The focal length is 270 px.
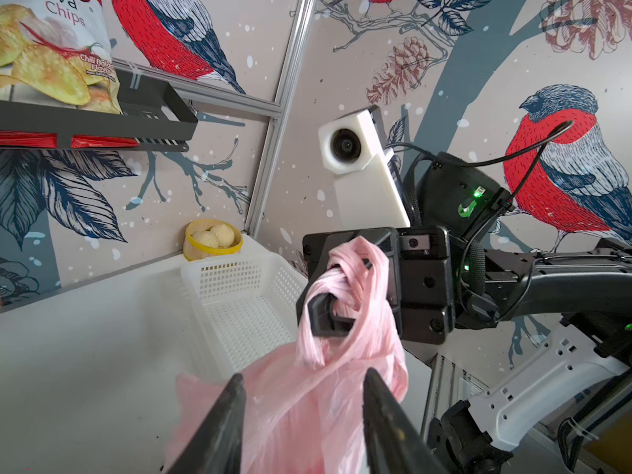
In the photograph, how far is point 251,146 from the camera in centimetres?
87.1

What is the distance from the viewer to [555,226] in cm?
60.9

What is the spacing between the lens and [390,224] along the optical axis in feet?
0.630

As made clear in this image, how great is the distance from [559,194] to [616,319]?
0.332 metres

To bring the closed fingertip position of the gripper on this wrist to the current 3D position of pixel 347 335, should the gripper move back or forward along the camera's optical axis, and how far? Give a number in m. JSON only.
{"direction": "forward", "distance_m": 0.030}

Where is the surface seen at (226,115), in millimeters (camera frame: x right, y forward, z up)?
(-255, 738, 322)

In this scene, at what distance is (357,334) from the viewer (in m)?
0.120

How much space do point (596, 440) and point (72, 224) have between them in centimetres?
120.2

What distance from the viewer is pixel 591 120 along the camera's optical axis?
54.6cm

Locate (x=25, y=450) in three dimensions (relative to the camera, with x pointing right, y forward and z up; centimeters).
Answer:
(-37.4, 32.4, -25.7)

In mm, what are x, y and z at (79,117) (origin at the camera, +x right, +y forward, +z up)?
(-302, 320, 143)

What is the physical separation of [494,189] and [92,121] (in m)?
0.467

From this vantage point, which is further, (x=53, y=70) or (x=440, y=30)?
(x=440, y=30)

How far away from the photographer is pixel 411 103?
68.3cm

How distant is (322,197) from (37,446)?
755mm

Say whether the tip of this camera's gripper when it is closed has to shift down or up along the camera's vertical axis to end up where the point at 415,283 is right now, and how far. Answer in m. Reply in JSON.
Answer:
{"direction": "up", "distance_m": 0.021}

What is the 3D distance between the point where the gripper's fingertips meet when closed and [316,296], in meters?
0.038

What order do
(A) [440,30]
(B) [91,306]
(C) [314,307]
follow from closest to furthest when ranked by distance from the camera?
(C) [314,307], (B) [91,306], (A) [440,30]

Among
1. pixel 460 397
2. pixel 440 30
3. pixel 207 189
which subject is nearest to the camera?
pixel 440 30

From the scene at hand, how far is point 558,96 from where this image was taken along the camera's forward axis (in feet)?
1.835

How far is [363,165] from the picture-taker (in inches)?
6.99

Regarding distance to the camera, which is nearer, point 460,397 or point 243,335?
point 243,335

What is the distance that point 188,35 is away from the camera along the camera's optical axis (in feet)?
1.800

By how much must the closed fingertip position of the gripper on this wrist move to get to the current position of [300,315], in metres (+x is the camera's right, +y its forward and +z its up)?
(-0.002, 0.029, 0.014)

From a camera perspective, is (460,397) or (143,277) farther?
(460,397)

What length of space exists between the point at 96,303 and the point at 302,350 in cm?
60.6

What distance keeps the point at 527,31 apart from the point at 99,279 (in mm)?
1054
